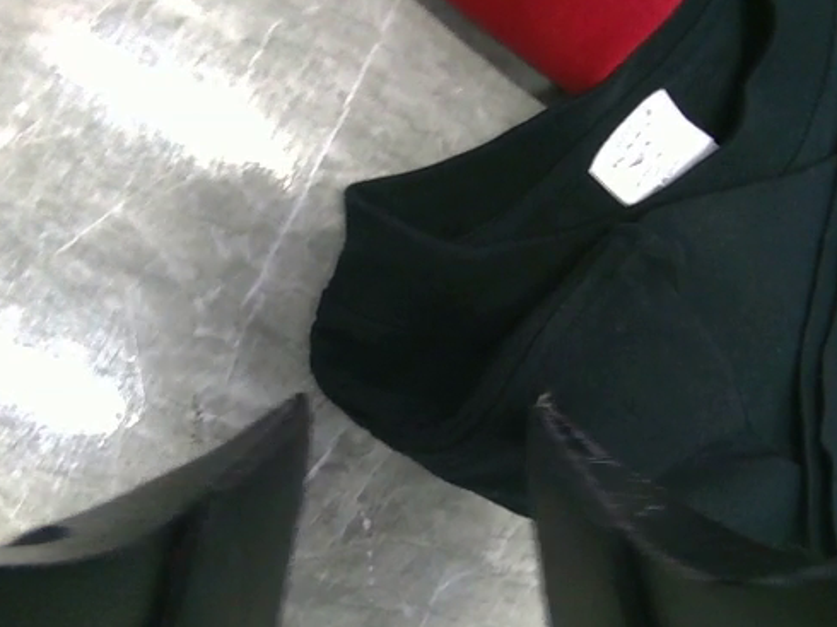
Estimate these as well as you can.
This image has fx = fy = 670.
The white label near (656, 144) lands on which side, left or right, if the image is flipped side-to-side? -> left
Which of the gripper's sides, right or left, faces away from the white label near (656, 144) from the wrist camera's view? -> left
